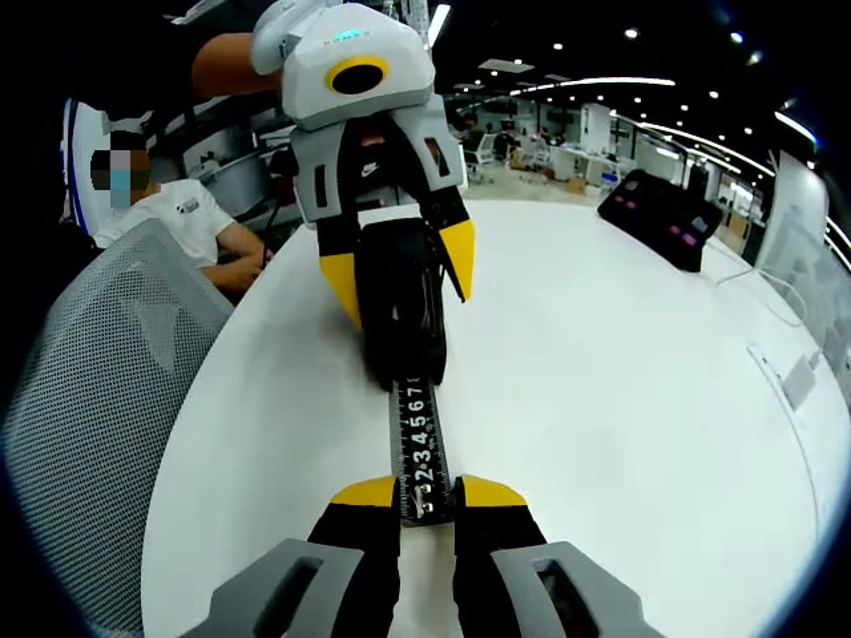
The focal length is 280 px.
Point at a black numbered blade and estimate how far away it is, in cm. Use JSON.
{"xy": [420, 468], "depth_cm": 12.2}
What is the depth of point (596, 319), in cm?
21.0
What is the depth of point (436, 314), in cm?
15.8
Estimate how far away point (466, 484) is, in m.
0.093
